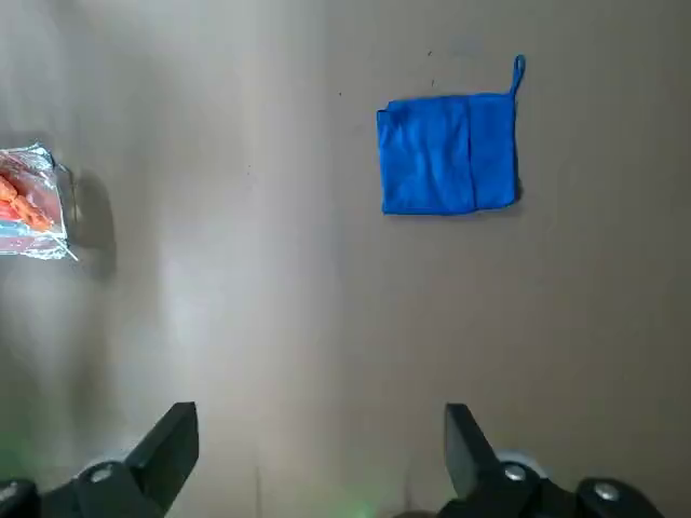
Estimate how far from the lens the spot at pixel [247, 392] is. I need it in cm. 63.2 centimeters, roughly.
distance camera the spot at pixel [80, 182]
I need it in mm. That's 599 millimeters.
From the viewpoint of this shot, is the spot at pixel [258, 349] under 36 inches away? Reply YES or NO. YES
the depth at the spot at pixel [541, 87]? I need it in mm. Around 514 millimeters.
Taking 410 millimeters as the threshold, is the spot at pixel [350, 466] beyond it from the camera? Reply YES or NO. YES
